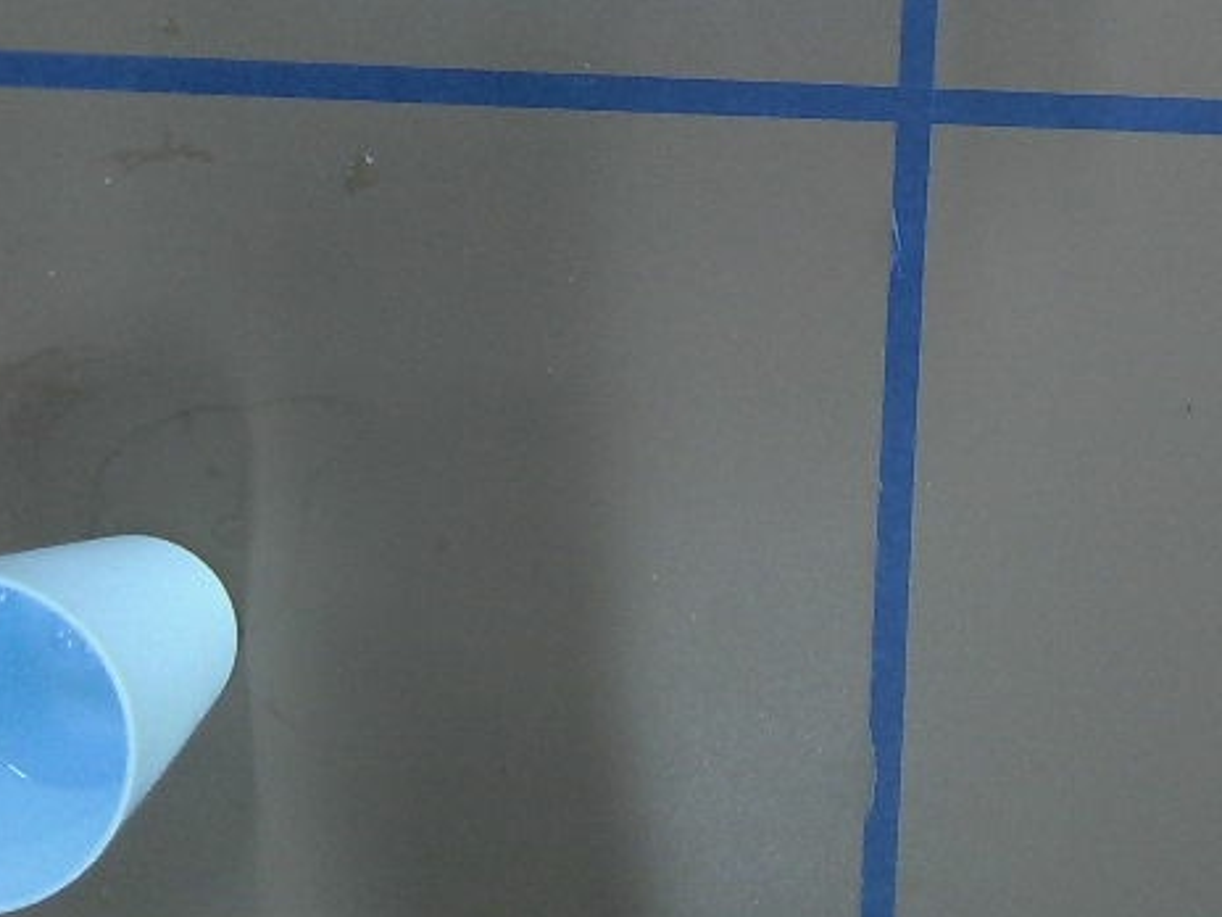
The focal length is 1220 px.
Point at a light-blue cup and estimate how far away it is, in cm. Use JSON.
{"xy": [93, 723], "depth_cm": 33.1}
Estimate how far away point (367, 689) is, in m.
0.348
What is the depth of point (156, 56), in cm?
33.8
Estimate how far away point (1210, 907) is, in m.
0.358
